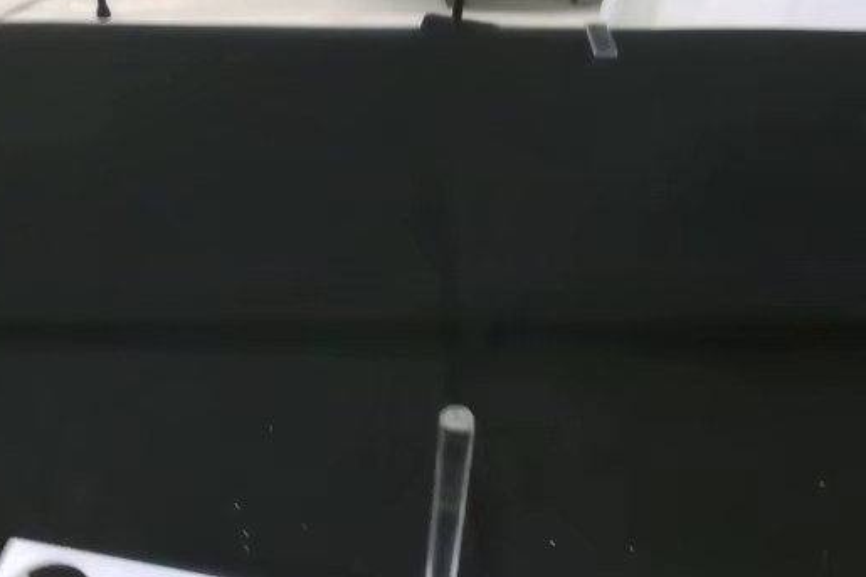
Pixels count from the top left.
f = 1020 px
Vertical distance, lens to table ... 16.5 inches
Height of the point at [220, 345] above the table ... 0.0 inches
